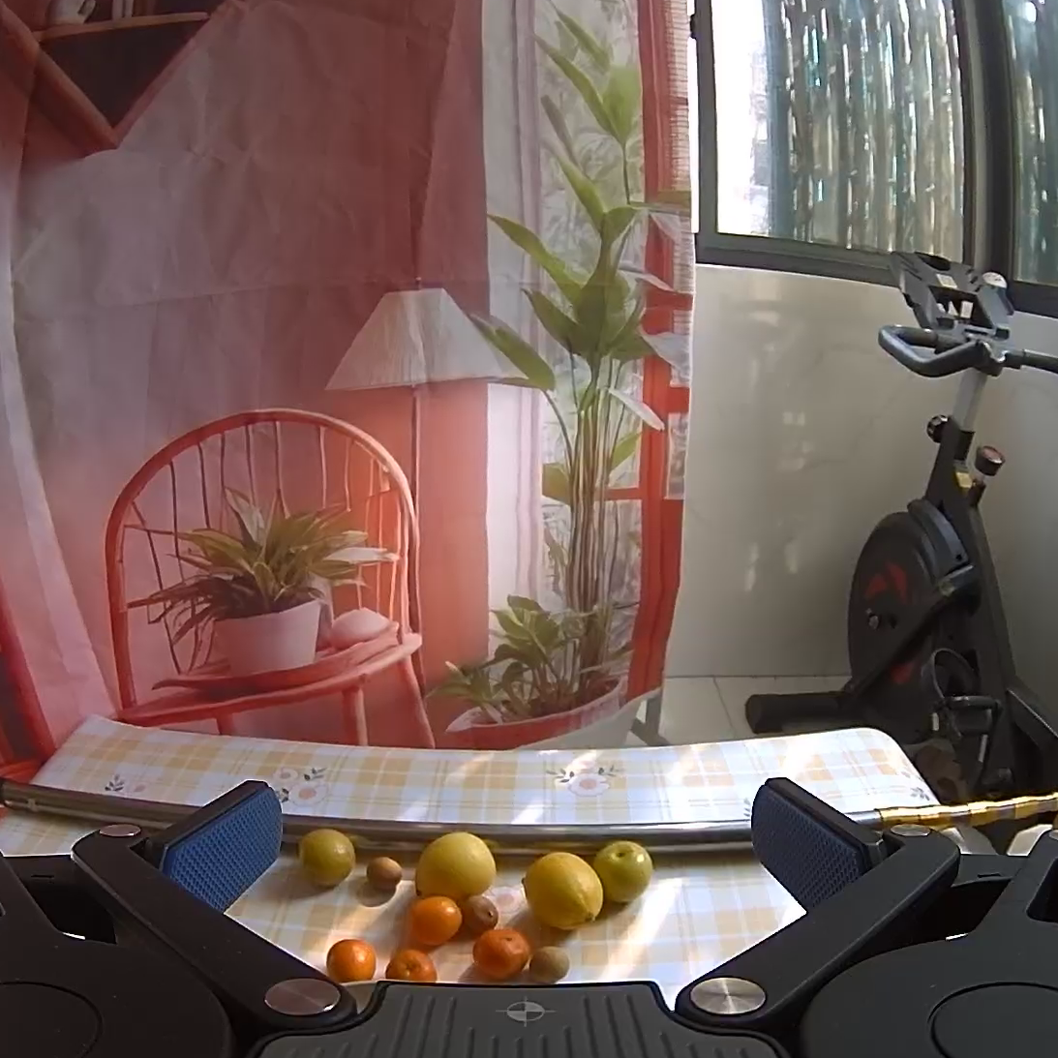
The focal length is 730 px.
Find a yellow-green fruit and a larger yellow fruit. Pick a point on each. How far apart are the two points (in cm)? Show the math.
Yellow-green fruit: pixel (562, 889), depth ≈ 48.8 cm
Larger yellow fruit: pixel (455, 867), depth ≈ 51.2 cm
Gap in the image plane ≈ 7.8 cm
Depth gap = 51.2 - 48.8 = 2.4 cm
Straight-line distance = √(gap in the image plane² + depth gap²) = √(7.8² + 2.4²) = 8.2 cm
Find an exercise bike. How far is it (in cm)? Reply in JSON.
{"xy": [998, 732], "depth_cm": 90.1}
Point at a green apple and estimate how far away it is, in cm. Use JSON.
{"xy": [622, 862], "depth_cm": 51.7}
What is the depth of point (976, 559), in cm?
104.9
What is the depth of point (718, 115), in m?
1.31
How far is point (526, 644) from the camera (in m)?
1.12
